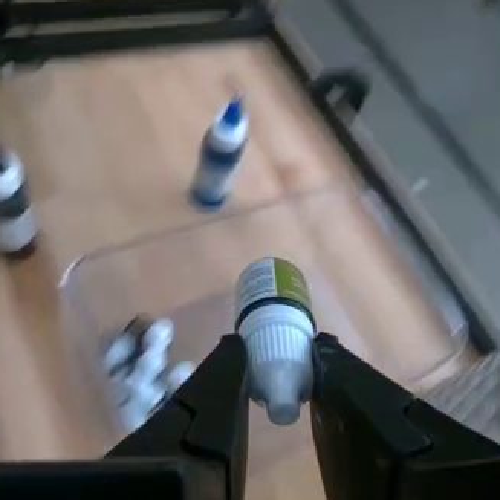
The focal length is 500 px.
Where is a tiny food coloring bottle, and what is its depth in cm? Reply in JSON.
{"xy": [271, 306], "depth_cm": 11.1}
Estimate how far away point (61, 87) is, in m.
0.50
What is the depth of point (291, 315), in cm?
10.9
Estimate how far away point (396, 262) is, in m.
0.49
